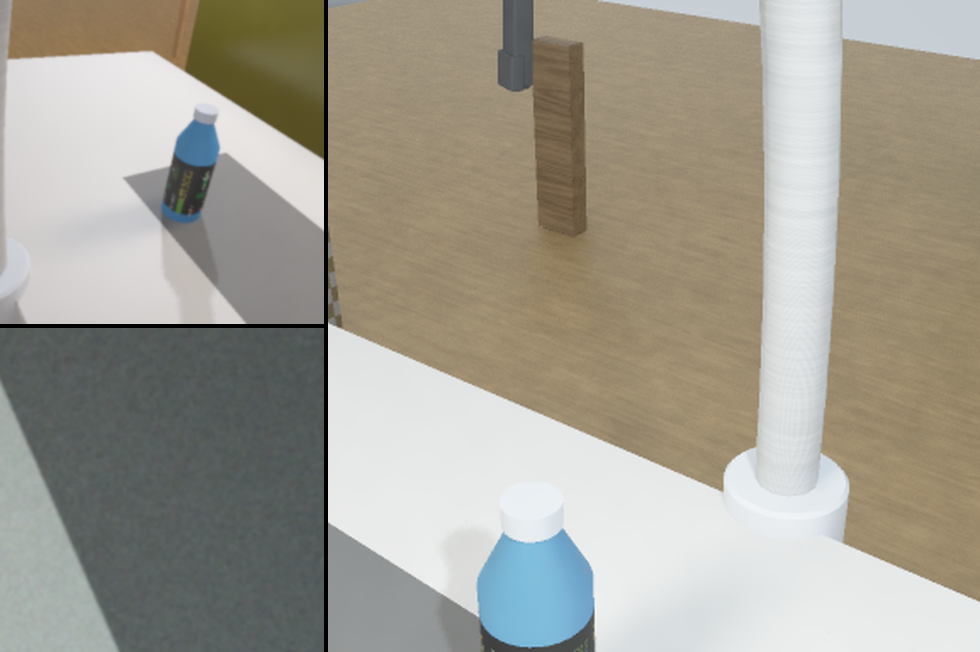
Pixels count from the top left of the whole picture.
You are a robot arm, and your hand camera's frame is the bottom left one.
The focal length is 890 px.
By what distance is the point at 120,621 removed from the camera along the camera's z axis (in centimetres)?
49.7

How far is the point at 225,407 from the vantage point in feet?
1.49

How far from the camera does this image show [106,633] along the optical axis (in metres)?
0.50

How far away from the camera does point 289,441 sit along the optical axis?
0.45 m

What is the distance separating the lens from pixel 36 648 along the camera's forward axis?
1.682ft
